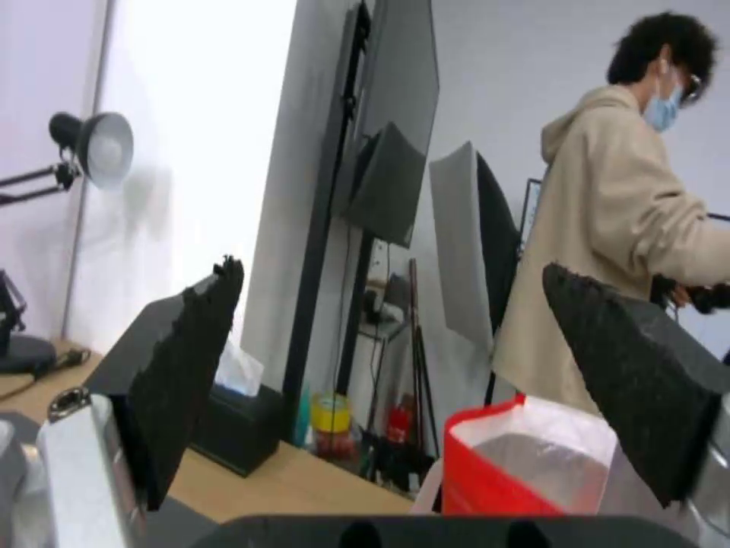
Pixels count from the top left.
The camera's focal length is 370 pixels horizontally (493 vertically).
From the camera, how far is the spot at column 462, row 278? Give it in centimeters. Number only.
179.9
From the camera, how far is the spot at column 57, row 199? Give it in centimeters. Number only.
96.8
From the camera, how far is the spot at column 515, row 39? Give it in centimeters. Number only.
281.7
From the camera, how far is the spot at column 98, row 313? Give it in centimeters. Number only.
97.3
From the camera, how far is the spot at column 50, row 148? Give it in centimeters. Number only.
98.2
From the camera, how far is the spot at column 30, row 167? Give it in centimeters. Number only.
99.9
